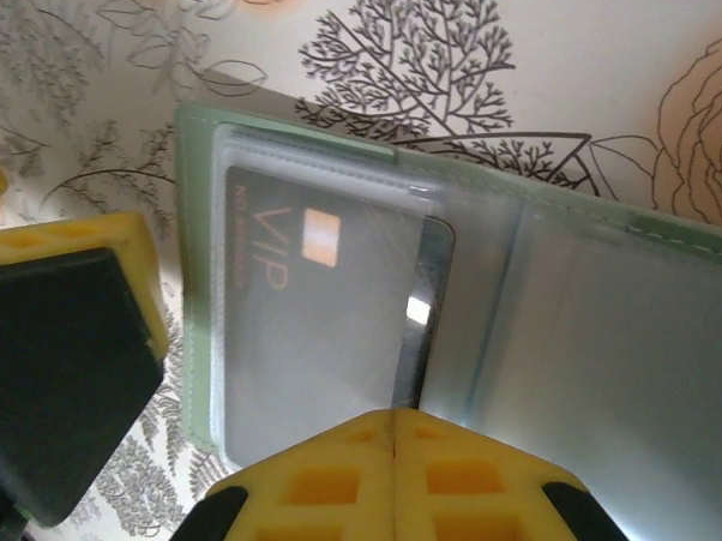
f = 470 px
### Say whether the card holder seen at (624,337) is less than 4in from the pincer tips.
Yep.

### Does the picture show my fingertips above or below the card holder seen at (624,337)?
Below.

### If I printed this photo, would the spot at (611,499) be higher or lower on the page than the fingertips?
Lower.

